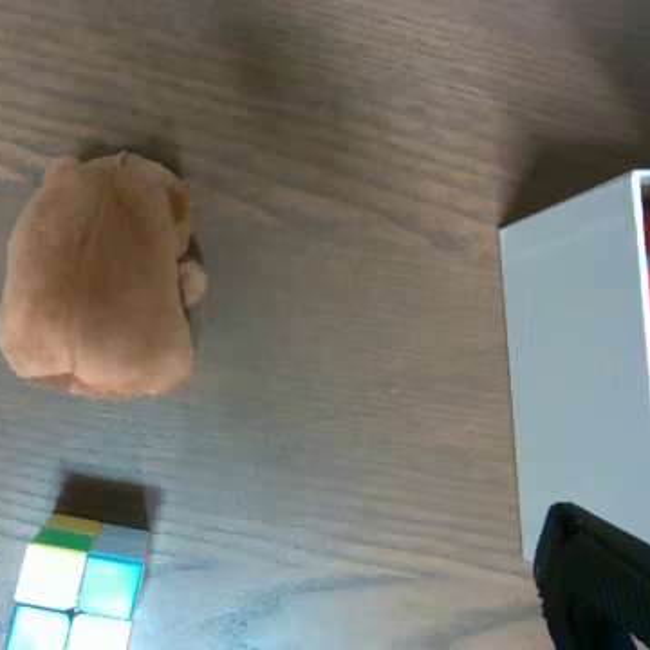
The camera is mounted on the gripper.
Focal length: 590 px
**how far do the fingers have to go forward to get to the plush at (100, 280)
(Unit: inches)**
About 5.5 inches along the axis.

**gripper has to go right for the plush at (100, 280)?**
No.

